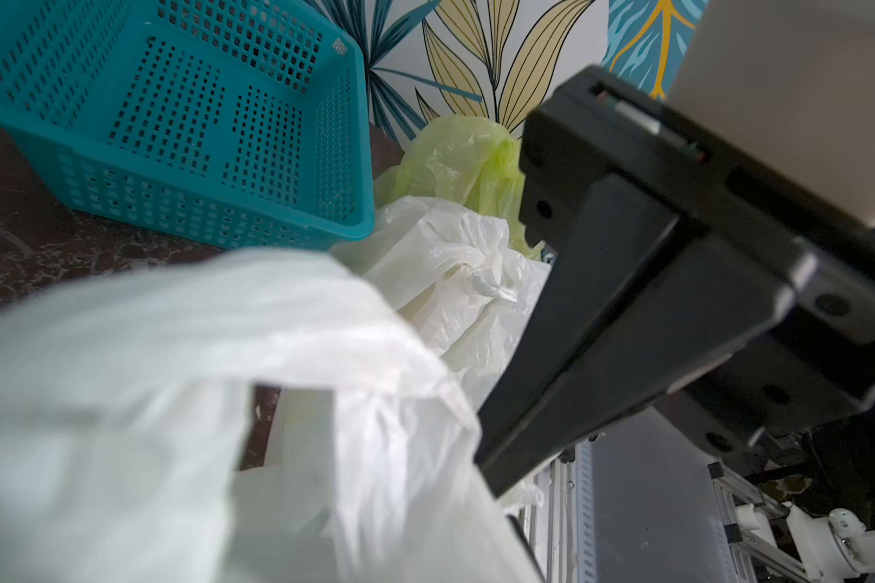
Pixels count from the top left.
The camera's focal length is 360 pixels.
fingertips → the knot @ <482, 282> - 26 centimeters.
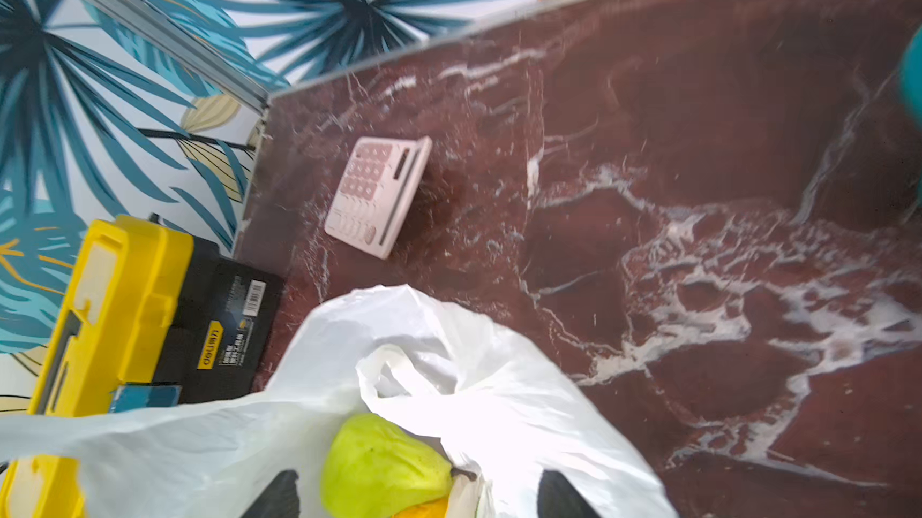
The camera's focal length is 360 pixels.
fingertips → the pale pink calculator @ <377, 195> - 33 centimeters.
